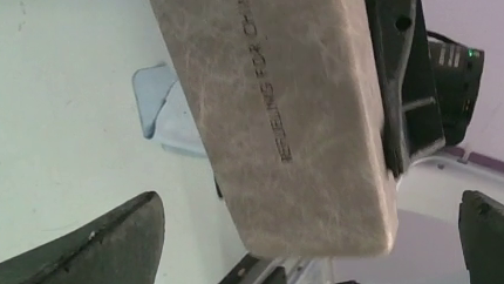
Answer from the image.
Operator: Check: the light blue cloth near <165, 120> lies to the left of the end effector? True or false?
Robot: true
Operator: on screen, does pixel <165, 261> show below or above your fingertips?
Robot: below
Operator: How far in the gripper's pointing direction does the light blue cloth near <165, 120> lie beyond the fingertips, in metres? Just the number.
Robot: 0.235
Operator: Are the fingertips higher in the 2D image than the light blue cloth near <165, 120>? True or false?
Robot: false
